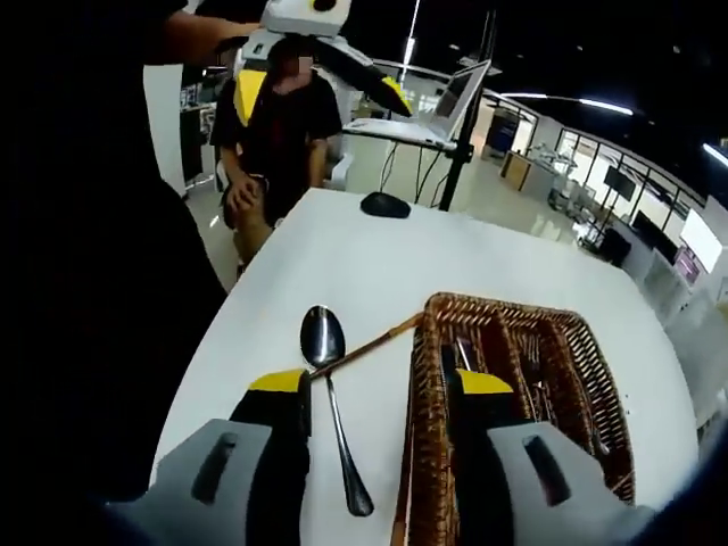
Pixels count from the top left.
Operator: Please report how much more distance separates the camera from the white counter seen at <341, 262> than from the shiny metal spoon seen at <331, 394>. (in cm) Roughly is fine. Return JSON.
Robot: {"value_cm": 15}
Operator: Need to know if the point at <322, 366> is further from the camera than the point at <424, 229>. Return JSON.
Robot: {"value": false}
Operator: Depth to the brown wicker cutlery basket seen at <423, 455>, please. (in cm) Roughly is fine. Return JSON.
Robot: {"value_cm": 14}
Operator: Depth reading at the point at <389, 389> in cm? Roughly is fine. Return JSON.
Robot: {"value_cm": 20}
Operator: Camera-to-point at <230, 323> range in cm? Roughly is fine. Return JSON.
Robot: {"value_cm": 22}
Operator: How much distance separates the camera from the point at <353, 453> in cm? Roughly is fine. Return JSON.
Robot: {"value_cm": 14}
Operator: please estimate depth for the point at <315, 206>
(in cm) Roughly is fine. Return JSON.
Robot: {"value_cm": 45}
